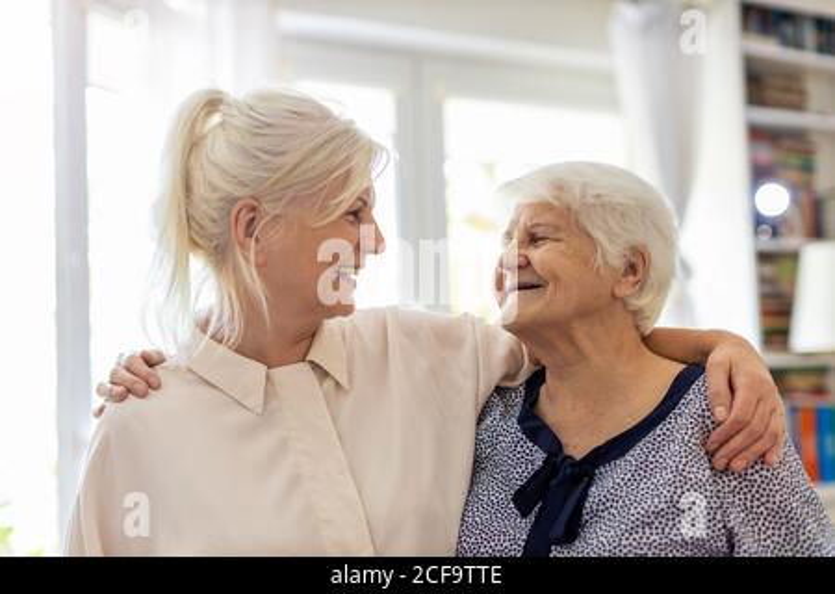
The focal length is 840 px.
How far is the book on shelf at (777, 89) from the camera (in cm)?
319.9
